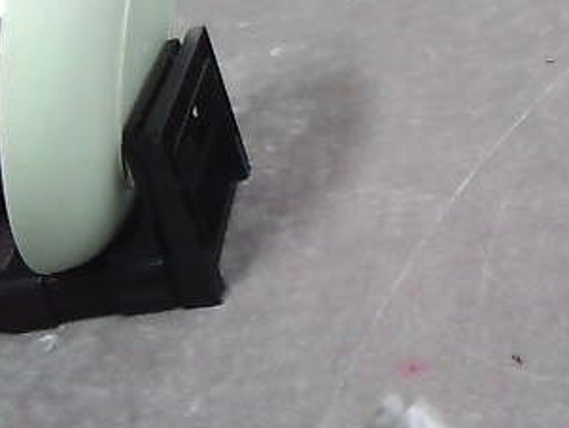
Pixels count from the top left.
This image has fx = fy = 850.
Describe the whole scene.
A pale green, rounded disc like a plate stands upright in a black holder on the left side. The holder rests on a grey surface with scratches, small marks and a soft shadow. Part of a blurry whitish patch shows near the bottom edge.

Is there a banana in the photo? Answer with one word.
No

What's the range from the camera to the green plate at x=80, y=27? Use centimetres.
28.1

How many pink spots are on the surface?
There is one pink spot on the surface.

